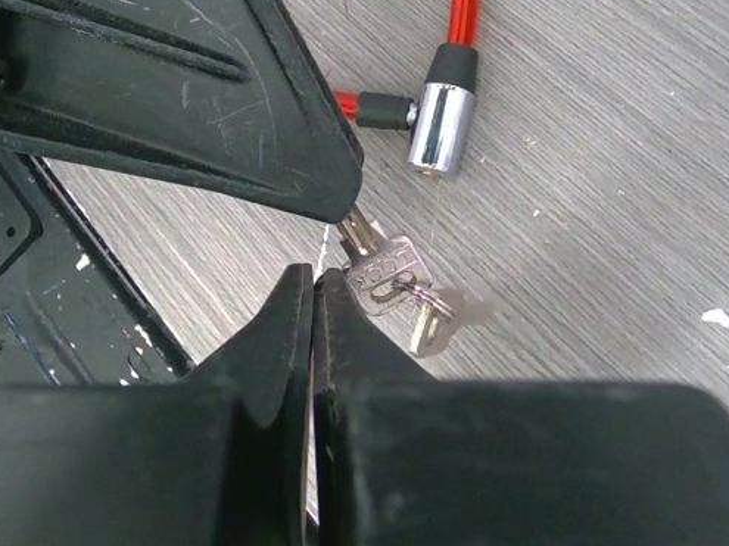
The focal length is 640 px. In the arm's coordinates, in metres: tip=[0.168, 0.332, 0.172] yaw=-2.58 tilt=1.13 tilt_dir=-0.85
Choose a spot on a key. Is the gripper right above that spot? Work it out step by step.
Key: at (446, 312)
Where the gripper would land: (421, 315)
Error right in the picture ≈ 0.011 m
Error up in the picture ≈ 0.001 m
Picture right, in the arm's axes = (cos(yaw), sin(yaw)) = (cos(-2.58), sin(-2.58)) = (-0.846, -0.533)
Picture up, in the arm's axes = (-sin(yaw), cos(yaw)) = (0.533, -0.846)
Move = error right × picture right + error up × picture up = 0.011 × (-0.846, -0.533) + 0.001 × (0.533, -0.846) = (-0.009, -0.007) m
New position = tip + move = (0.168, 0.332) + (-0.009, -0.007) = (0.159, 0.325) m
Length of the move = √((-0.009)² + (-0.007)²) = 0.011 m
Lined up (within 0.02 m)? 0.011 < 0.02, so yes
